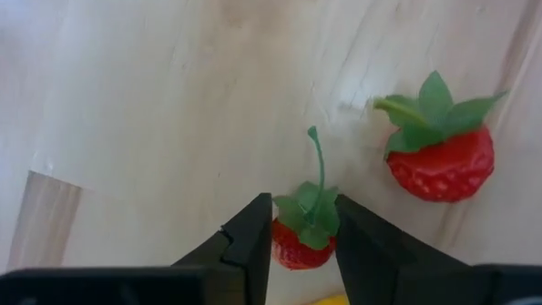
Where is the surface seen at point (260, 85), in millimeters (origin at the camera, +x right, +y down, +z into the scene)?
(-4, -25, 111)

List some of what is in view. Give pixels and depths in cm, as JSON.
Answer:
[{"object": "larger strawberry", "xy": [440, 161], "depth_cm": 8.7}, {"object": "small red strawberry", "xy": [299, 246], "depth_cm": 10.1}]

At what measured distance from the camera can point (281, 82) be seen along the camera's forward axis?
4.36 inches

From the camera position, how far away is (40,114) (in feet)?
0.38

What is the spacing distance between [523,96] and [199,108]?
0.12 meters

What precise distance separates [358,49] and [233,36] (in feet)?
0.15

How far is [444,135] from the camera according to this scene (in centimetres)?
8.6

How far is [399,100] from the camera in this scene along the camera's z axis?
102mm

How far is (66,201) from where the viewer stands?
12.0cm

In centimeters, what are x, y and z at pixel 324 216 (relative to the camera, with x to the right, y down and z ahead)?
(1.9, 2.3, 10.6)

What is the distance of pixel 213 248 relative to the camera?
0.07 metres

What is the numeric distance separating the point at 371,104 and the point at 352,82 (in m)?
0.01

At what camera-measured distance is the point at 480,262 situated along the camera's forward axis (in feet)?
0.38

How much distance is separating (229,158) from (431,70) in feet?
0.27

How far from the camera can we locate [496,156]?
0.11 metres
